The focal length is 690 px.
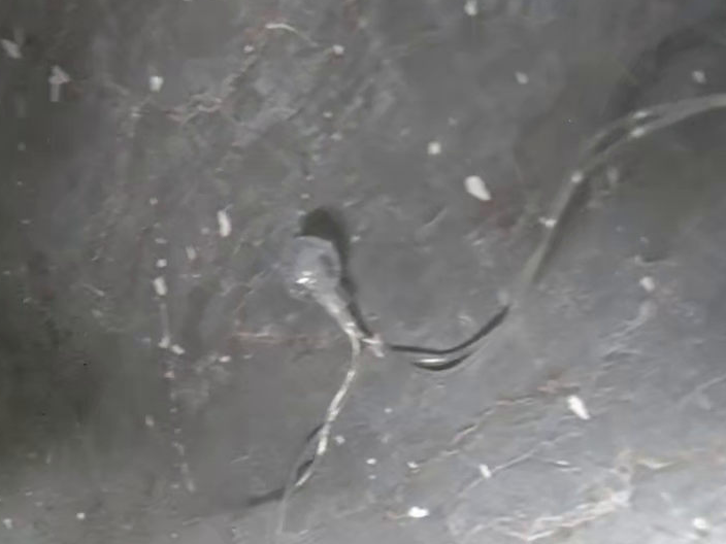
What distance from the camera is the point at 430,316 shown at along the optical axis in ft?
0.607

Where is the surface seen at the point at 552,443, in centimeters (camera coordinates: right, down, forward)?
(4.9, 4.1, 17.0)

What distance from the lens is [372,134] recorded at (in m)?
0.188

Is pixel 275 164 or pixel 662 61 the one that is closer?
pixel 662 61

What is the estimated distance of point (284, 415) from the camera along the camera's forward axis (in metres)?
0.219

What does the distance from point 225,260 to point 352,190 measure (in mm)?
52

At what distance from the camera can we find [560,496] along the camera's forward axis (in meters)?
0.170

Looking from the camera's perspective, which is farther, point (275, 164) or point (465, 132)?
point (275, 164)

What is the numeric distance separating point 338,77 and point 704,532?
0.464ft

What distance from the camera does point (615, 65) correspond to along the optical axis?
0.152 metres

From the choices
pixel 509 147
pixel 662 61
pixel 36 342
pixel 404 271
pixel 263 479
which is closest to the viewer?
pixel 662 61

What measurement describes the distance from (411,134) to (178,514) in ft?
0.517

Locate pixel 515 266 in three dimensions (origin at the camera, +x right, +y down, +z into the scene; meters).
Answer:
(0.038, -0.001, 0.170)

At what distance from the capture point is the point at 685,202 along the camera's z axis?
146 millimetres

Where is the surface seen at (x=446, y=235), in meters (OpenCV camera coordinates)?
(0.022, -0.008, 0.180)

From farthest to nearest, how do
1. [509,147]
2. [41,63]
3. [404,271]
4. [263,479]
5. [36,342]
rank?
[36,342]
[41,63]
[263,479]
[404,271]
[509,147]

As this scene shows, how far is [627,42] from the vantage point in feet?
0.492

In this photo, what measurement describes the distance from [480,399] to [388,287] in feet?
0.124

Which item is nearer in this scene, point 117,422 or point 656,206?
point 656,206

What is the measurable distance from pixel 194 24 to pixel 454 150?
0.293ft

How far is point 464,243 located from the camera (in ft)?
0.581

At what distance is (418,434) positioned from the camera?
192 millimetres

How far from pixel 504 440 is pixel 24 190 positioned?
0.645 ft
